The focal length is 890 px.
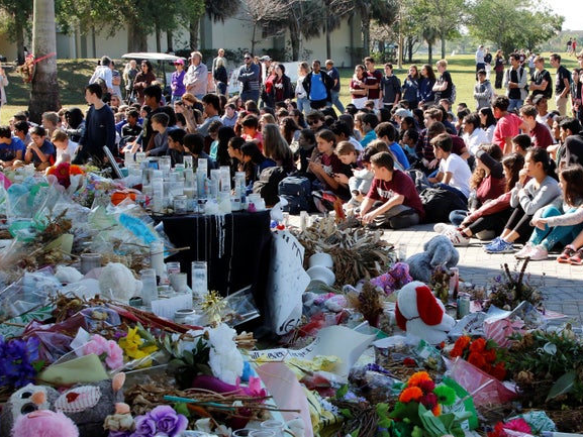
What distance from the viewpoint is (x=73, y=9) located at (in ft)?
115

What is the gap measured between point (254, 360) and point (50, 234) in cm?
179

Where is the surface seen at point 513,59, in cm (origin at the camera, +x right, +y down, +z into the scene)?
(459, -330, 1852)

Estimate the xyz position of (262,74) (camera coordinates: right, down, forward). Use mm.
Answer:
(-770, -3796, 23477)

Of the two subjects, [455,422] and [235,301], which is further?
[235,301]

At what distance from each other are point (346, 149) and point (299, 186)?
2.37ft

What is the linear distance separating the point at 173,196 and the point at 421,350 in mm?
2177

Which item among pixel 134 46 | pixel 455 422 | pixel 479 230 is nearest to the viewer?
pixel 455 422

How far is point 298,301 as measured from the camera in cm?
632

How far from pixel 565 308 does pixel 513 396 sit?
86.7 inches

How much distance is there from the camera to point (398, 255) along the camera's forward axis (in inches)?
304

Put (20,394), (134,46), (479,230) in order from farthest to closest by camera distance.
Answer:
(134,46)
(479,230)
(20,394)

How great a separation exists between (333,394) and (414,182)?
279 inches

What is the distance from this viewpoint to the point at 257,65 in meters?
19.9

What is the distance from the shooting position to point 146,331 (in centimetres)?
395

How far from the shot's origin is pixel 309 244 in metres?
7.43

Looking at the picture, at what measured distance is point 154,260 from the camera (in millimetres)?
5358

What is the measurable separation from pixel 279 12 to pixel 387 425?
43799 millimetres

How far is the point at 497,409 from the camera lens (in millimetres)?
4889

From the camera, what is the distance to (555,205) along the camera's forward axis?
8.77 m

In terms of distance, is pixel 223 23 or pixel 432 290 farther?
pixel 223 23

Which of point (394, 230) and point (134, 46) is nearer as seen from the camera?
point (394, 230)

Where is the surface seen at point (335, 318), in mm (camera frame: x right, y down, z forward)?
(316, 710, 6352)
